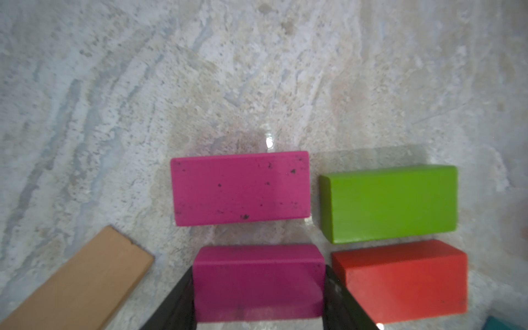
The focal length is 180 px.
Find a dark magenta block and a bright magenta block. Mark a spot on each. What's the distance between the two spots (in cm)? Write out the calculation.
Dark magenta block: pixel (258, 291), depth ≈ 8.3 cm
Bright magenta block: pixel (241, 188), depth ≈ 8.1 cm
Offset across the image ≈ 4.4 cm
Depth offset = 8.3 - 8.1 = 0.2 cm
Distance = √(offset across the image² + depth offset²) = √(4.4² + 0.2²) = 4.4 cm
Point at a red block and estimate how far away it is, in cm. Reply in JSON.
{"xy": [400, 281], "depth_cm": 8.8}
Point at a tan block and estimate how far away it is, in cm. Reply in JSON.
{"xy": [77, 282], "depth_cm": 7.9}
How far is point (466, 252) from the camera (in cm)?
10.5
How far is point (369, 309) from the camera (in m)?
0.088
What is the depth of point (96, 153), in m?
0.091
